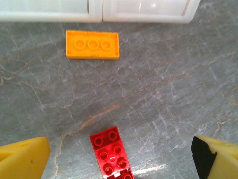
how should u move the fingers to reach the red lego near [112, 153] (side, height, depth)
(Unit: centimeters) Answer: 0.7 cm to the left / 5.8 cm down / 4.3 cm forward
